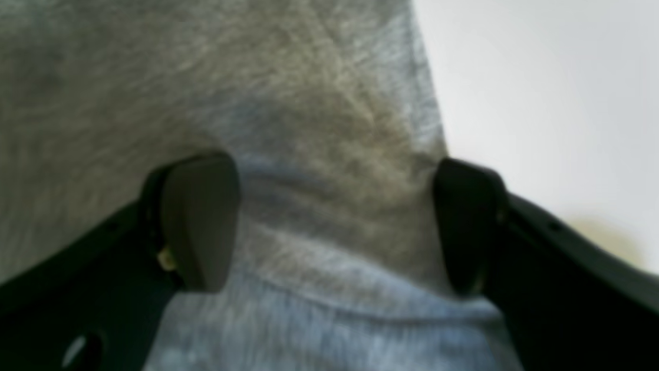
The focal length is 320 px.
<question>Let me know the depth of the surface at 251,193. A rough figure will do.</question>
<answer>10 cm.</answer>
<question>how far between the surface at 649,40 and the surface at 48,212
A rough figure will do.</question>
<answer>23 cm.</answer>
<question>The surface at 649,40 — depth? A rough figure will do.</question>
<answer>13 cm.</answer>
<question>Roughly how far is the surface at 151,25 from the surface at 372,243 in the actual scene? A rough figure will do.</question>
<answer>10 cm.</answer>
<question>Between the surface at 178,141 and the surface at 251,193, what's the distance? A rough figure will do.</question>
<answer>3 cm.</answer>
<question>Guess how far the surface at 88,16 is from the lens. A rough figure will do.</question>
<answer>10 cm.</answer>
<question>What depth does the camera see the surface at 178,141 at? A rough figure will do.</question>
<answer>10 cm.</answer>
<question>Distance of the surface at 48,212 from the lens? A rough figure will do.</question>
<answer>10 cm.</answer>
